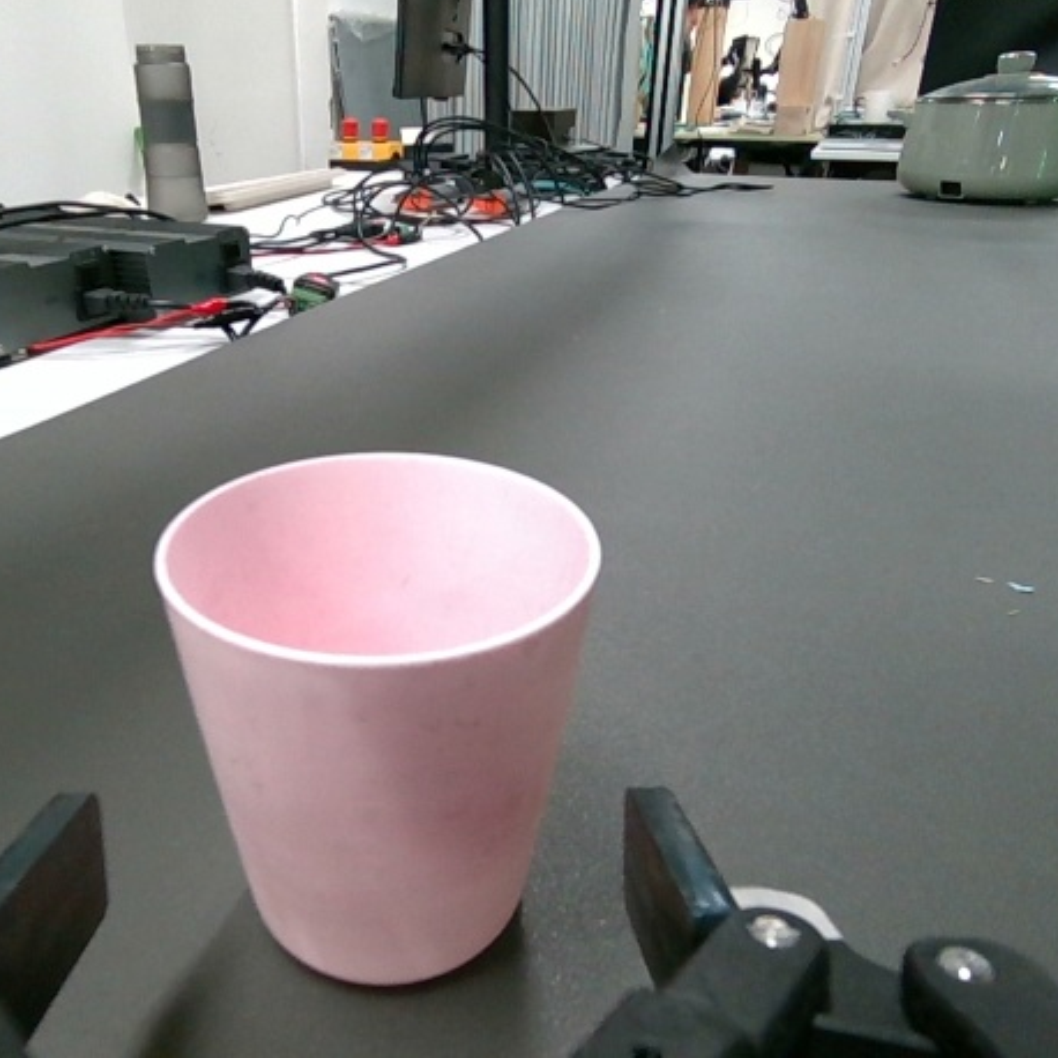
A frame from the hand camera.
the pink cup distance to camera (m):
0.19
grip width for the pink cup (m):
0.06
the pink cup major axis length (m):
0.10
